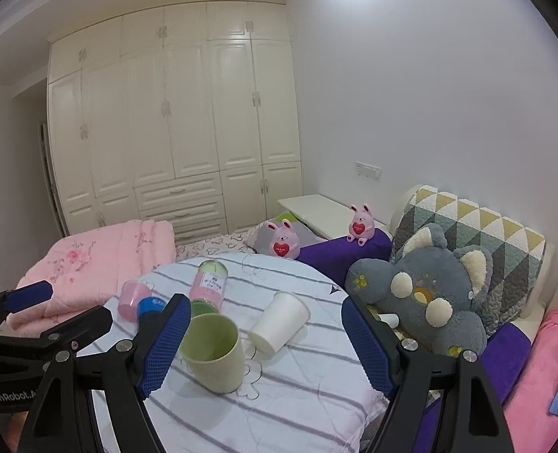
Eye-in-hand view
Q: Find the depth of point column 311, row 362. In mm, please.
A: 305 mm
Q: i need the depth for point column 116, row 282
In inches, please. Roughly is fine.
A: 32 in
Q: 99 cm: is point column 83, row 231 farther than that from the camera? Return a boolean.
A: true
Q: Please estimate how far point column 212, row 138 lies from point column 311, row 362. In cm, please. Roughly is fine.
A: 195 cm
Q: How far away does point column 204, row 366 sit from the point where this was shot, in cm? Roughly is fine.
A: 21 cm
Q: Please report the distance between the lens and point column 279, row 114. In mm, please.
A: 2024 mm
